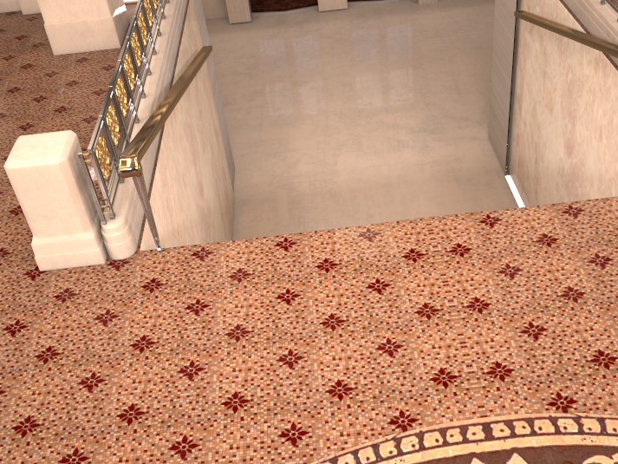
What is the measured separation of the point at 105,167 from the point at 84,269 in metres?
0.69

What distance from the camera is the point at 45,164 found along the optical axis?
479cm

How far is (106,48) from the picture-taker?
324 inches

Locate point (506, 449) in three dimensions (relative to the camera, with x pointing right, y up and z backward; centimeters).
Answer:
(97, -107, -366)

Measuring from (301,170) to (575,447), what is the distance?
834cm

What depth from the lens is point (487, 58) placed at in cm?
1399

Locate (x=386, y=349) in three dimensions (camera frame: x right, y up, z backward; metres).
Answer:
(0.44, -0.67, -4.28)

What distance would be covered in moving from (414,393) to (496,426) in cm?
46

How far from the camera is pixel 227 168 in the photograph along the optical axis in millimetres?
10797

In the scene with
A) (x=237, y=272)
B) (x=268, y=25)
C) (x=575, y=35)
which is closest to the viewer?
(x=237, y=272)

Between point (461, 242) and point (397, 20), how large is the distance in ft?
38.4

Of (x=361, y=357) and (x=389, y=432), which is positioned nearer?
(x=389, y=432)

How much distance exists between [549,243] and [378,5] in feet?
41.5

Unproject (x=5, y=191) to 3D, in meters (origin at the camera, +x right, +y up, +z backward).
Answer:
(-2.37, 0.31, -6.13)

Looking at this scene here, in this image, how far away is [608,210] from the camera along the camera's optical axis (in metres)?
5.10

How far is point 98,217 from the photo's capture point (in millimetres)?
5274

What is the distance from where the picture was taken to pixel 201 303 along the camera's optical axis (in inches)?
188

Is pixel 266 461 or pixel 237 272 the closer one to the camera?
pixel 266 461

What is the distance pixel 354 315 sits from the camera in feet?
14.9

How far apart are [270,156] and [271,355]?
7889 millimetres

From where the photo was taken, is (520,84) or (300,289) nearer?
(300,289)

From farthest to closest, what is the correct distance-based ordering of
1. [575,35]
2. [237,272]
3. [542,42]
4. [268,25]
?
1. [268,25]
2. [542,42]
3. [575,35]
4. [237,272]

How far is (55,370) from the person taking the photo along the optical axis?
4448mm
